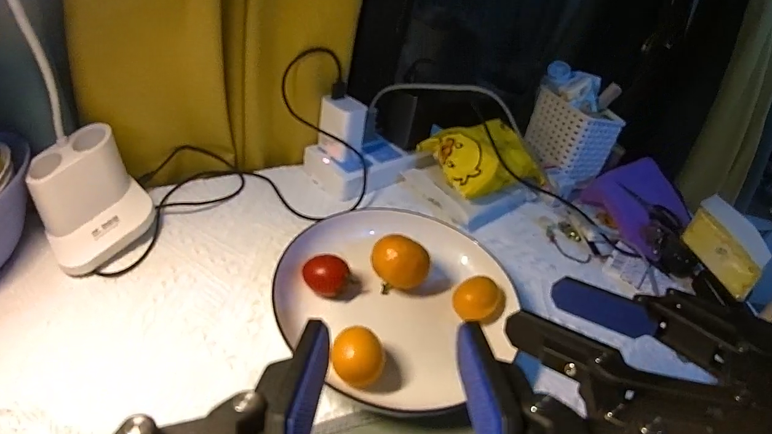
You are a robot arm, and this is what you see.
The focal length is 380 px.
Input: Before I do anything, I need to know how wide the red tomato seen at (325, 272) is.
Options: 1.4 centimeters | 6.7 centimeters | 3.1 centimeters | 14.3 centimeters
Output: 3.1 centimeters
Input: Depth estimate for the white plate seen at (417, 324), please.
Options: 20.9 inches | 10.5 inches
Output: 10.5 inches
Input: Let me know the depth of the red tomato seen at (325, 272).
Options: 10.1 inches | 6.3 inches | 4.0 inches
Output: 10.1 inches
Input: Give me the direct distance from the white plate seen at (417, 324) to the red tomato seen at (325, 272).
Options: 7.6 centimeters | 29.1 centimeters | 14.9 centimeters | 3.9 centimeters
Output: 7.6 centimeters
